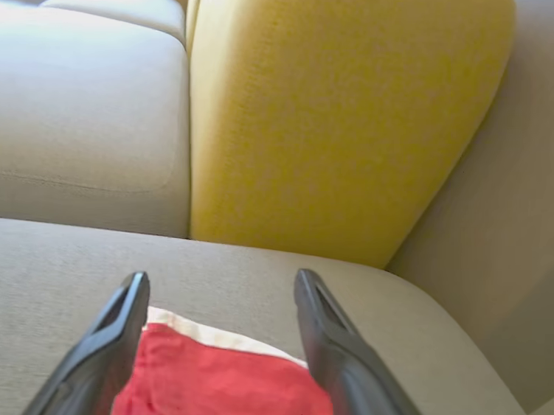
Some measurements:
the spot at [15, 71] depth: 656mm
greater camera distance (the spot at [131, 205], the spot at [154, 103]): the spot at [154, 103]
the spot at [459, 8] ↔ the spot at [154, 103] distance: 545mm
Distance (the spot at [96, 106], the spot at [479, 208]): 613mm
front-most of the spot at [96, 106], the spot at [215, 106]: the spot at [215, 106]
the spot at [479, 208] camera range: 473mm
depth reading for the spot at [459, 8]: 385mm
spatial distance the spot at [131, 205] to the spot at [215, 106]: 184mm
